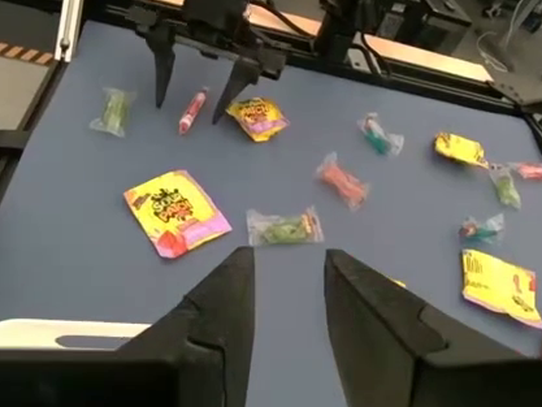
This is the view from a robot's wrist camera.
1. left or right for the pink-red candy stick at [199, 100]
I'd say left.
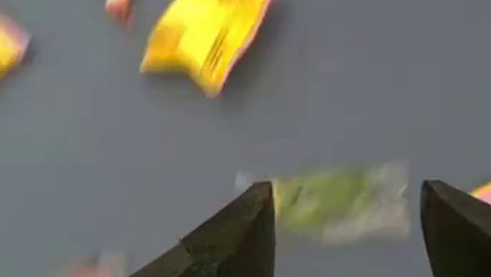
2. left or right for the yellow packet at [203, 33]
I'd say left.
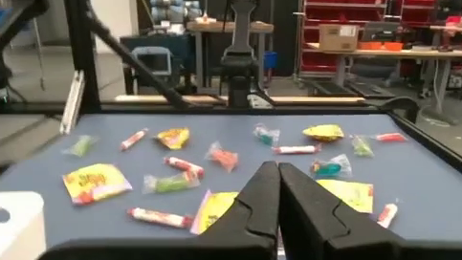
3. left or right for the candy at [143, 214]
I'd say left.
